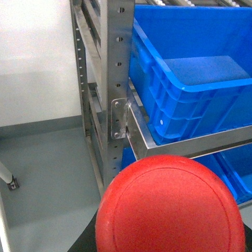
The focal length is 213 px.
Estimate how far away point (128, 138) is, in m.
0.554
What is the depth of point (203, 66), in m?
0.694
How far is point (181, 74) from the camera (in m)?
0.649
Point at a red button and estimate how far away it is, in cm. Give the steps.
Pixel: (169, 208)
Endpoints: (100, 203), (236, 203)
Apparent size = 236 - 100 = 136 px
Actual size ~ 4.3 cm
Depth = focal length * actual size / apparent size = 213 * 4.3 / 136 = 6.7 cm
